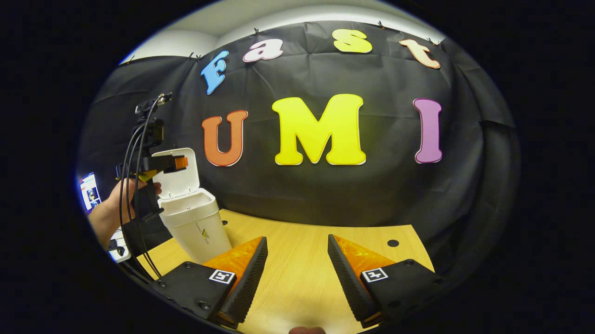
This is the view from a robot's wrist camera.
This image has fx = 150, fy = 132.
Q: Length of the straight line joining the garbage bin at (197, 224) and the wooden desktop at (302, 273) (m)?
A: Approx. 0.384m.
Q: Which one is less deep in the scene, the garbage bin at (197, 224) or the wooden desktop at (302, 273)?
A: The garbage bin.
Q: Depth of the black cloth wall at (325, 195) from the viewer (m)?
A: Approx. 0.602m.
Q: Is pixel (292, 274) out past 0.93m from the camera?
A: No.
